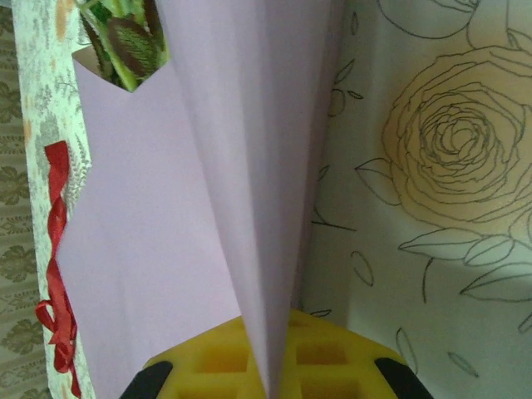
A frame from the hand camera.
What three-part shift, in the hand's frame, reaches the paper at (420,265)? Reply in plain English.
My fingers reach the paper at (420,265) once I move 3.7 cm right, 2.2 cm up and 0.2 cm back.

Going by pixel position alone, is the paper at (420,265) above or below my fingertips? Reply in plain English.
In the image, the paper at (420,265) is above the fingertips.

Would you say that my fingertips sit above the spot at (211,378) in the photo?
Yes.

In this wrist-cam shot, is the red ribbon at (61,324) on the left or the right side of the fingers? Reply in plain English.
With the gripper as reference, the red ribbon at (61,324) sits to the left.

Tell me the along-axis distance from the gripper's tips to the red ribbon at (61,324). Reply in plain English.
Looking down the gripper's axis, the fingertips are behind the red ribbon at (61,324) by 20.9 cm.

